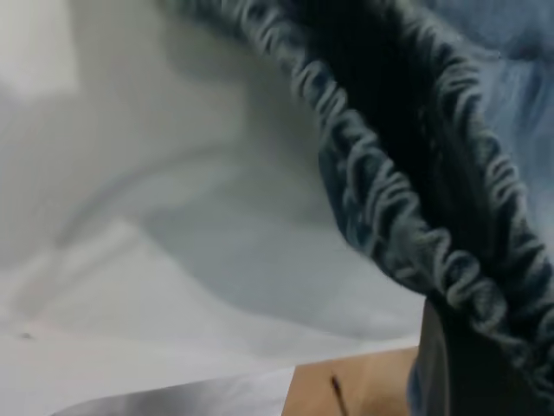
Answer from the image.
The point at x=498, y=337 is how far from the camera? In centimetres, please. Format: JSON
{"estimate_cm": 10.8}
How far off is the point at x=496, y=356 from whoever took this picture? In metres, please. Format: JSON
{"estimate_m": 0.102}
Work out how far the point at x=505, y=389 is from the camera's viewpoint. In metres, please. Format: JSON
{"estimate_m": 0.090}
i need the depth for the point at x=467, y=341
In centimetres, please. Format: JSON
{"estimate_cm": 10.4}
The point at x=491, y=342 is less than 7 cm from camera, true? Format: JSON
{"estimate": false}
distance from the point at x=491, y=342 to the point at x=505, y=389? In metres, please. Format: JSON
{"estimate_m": 0.018}
